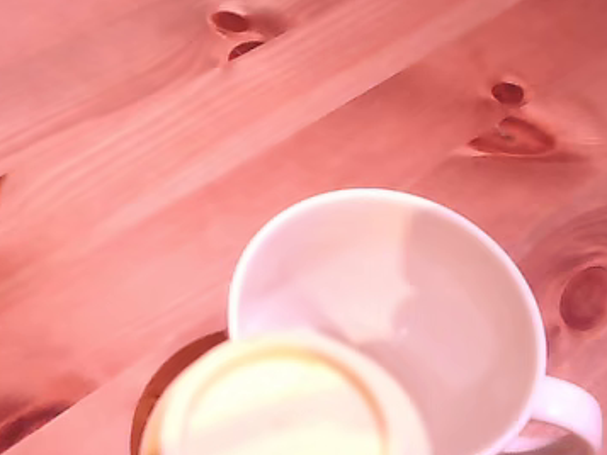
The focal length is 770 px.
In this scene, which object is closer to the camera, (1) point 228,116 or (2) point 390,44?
(1) point 228,116

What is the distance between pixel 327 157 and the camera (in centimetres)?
31.0

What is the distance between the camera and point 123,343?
0.819ft

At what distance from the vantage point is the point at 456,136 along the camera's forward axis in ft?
1.086

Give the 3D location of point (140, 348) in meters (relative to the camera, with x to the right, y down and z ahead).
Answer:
(-0.054, 0.040, 0.250)

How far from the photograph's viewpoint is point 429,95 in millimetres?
340

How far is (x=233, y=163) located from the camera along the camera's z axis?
29.9 cm

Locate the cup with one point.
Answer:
[451, 337]

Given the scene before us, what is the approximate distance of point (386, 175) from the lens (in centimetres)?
31.2

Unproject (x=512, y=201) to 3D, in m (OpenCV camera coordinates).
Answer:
(0.083, -0.010, 0.318)

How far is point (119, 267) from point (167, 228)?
2.4cm

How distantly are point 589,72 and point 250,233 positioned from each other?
0.184 metres

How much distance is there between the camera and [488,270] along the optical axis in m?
0.208

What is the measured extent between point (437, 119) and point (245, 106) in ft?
0.266

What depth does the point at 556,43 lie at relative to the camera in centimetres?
37.4

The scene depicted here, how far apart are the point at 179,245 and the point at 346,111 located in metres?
0.097

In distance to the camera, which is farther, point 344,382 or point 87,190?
point 87,190

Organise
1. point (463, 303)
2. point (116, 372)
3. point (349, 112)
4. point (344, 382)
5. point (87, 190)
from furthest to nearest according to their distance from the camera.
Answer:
point (349, 112)
point (87, 190)
point (116, 372)
point (463, 303)
point (344, 382)
